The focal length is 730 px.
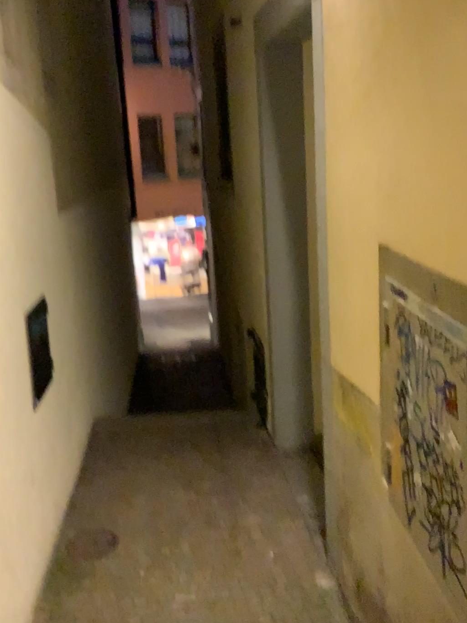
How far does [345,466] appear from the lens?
3074 mm

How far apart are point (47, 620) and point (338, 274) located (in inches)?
79.1

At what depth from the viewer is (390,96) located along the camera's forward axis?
2042 millimetres

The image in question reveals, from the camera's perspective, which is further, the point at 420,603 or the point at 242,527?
the point at 242,527

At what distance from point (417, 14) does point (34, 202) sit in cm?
270

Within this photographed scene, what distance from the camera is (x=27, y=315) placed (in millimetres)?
3627

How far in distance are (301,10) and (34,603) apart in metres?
3.15

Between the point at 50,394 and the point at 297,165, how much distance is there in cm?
203

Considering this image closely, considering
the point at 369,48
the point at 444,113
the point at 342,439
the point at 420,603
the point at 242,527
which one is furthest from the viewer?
the point at 242,527

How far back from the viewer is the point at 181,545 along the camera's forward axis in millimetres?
3903

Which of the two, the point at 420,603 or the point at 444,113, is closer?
the point at 444,113

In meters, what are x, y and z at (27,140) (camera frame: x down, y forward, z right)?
(-0.90, 3.84, -1.09)

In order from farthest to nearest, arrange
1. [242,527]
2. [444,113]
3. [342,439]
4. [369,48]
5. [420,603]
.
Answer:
[242,527]
[342,439]
[369,48]
[420,603]
[444,113]

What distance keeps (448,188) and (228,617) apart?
7.60 ft

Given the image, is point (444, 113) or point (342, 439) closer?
point (444, 113)

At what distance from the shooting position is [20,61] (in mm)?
3721

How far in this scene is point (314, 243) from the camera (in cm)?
372

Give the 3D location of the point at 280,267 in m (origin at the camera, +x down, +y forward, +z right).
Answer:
(-0.28, 4.61, 0.30)

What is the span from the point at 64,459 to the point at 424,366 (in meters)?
3.07

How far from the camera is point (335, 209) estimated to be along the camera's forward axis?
290 cm

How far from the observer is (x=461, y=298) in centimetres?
162

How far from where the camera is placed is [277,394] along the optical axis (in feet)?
15.5

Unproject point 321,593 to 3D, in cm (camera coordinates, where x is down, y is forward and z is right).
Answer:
(128, 336, 40)
